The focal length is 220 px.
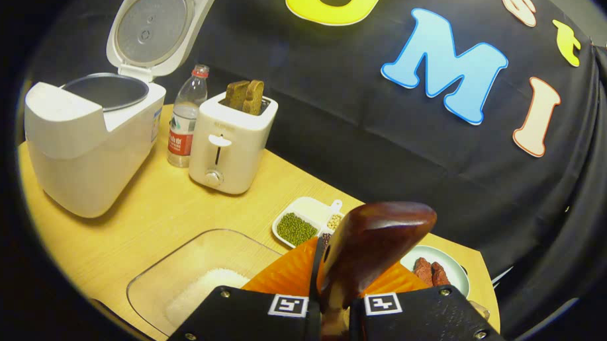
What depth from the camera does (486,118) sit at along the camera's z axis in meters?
0.435

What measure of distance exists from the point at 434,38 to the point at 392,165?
44.7 cm

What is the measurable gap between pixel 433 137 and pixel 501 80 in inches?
13.27

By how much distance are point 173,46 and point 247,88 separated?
193 mm

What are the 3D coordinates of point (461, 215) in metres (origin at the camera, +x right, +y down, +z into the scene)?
(0.505, 0.183, 0.542)

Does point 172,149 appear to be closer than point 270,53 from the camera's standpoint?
Yes

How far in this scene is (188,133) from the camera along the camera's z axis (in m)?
0.348

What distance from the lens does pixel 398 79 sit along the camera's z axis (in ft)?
1.562

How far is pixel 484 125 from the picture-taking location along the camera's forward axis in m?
0.444

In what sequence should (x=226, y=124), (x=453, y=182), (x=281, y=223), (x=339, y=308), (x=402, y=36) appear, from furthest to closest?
(x=453, y=182) → (x=402, y=36) → (x=281, y=223) → (x=226, y=124) → (x=339, y=308)

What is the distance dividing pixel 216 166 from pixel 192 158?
0.169 feet

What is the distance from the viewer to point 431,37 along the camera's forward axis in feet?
1.308

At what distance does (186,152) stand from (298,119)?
33.1cm

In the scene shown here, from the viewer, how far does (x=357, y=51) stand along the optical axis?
47.4 cm

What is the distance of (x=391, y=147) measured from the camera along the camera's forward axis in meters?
0.547

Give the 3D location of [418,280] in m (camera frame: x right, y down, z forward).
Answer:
(0.054, 0.065, 0.082)

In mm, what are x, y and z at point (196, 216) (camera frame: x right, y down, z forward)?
(-174, 87, 308)

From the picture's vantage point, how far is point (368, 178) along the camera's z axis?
0.595m

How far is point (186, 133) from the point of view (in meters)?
0.345

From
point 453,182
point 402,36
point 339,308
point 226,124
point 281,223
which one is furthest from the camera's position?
point 453,182

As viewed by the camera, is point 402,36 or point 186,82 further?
point 402,36

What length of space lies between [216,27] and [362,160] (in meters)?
0.722
